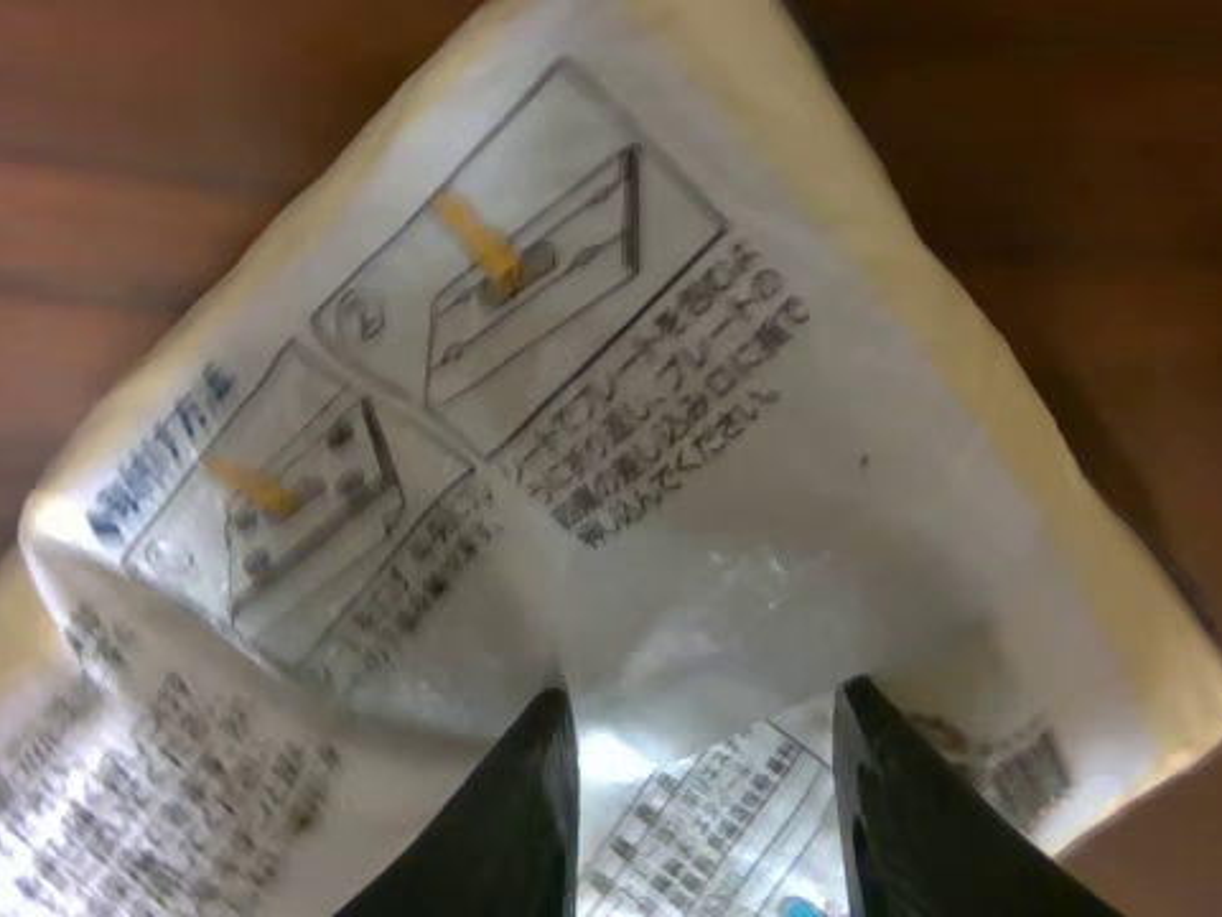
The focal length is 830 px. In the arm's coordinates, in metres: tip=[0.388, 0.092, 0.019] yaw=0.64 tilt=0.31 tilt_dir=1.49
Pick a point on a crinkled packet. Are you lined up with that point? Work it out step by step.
Crinkled packet: at (635, 383)
Spot straight below the gripper: (658, 705)
Error right in the image: about -0.003 m
Error up in the image: about 0.042 m
Image right, in the arm's axes = (cos(yaw), sin(yaw)) = (cos(0.64), sin(0.64)) = (0.802, 0.597)
Image up, in the arm's axes = (-sin(yaw), cos(yaw)) = (-0.597, 0.802)
Move = error right * image right + error up * image up = -0.003 * (0.802, 0.597) + 0.042 * (-0.597, 0.802) = (-0.027, 0.032) m
New position = tip + move = (0.388, 0.092) + (-0.027, 0.032) = (0.361, 0.124) m
Length of the move = sqrt((-0.027)^2 + 0.032^2) = 0.042 m
Lined up (within 0.02 m)? 0.042 >= 0.02, so no
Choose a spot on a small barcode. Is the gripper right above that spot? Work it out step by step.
Small barcode: at (1032, 762)
Spot straight below the gripper: (658, 705)
Error right in the image: about 0.048 m
Error up in the image: about -0.008 m
Image right, in the arm's axes = (cos(yaw), sin(yaw)) = (cos(0.64), sin(0.64)) = (0.802, 0.597)
Image up, in the arm's axes = (-sin(yaw), cos(yaw)) = (-0.597, 0.802)
Move = error right * image right + error up * image up = 0.048 * (0.802, 0.597) + (-0.008) * (-0.597, 0.802) = (0.043, 0.022) m
New position = tip + move = (0.388, 0.092) + (0.043, 0.022) = (0.431, 0.114) m
Length of the move = sqrt(0.043^2 + 0.022^2) = 0.048 m
Lined up (within 0.02 m)? 0.048 >= 0.02, so no
